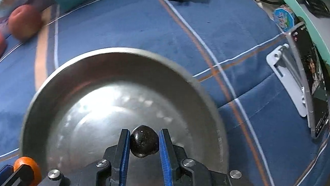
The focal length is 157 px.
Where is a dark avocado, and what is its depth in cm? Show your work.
Location: (144, 144)
Edge pixels: (144, 125), (144, 157)
Apparent span = 157 − 125 = 32 px
True span ≈ 2.5 cm
Depth = focal length × true span ÷ apparent span = 157 × 2.5 ÷ 32 = 12.3 cm
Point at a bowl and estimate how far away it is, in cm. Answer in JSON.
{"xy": [82, 68], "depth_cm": 17.6}
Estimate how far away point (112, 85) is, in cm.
18.5
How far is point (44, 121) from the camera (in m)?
0.170
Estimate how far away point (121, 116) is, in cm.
17.5
